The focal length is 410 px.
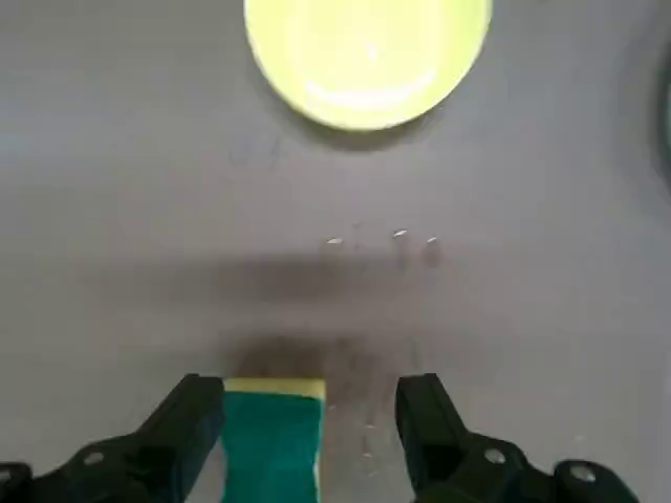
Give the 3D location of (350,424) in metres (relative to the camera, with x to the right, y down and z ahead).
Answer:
(0.008, 0.117, 0.280)

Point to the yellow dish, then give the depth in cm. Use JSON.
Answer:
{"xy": [368, 53], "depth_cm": 23.6}

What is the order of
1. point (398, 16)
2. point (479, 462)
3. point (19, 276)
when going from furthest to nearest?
point (19, 276)
point (398, 16)
point (479, 462)

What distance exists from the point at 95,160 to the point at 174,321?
0.114 meters

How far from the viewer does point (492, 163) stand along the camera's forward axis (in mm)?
251

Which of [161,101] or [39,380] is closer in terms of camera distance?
[161,101]

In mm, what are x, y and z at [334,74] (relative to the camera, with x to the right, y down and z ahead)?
(-2, -107, 238)

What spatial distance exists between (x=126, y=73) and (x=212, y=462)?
0.868 feet

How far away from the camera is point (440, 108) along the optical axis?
24.7 centimetres

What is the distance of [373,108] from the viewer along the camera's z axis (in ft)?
0.781

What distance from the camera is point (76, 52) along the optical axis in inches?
9.63

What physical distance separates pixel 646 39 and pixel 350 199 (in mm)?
198

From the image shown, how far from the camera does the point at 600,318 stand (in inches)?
10.43

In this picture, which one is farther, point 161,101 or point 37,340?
point 37,340

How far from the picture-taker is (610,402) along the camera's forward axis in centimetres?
27.4

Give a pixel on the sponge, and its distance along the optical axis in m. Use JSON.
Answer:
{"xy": [272, 451], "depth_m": 0.253}

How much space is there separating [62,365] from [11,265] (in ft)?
0.245

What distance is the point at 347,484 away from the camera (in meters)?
0.288

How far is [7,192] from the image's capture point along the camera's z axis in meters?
0.259
